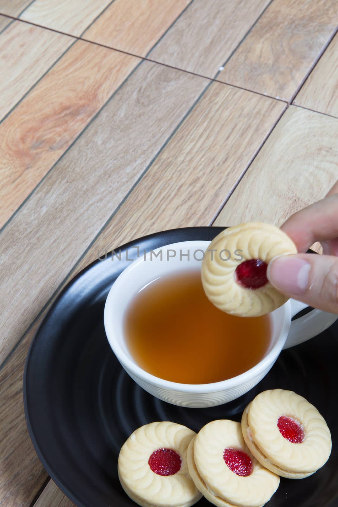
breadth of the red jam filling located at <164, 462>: 0.018 m
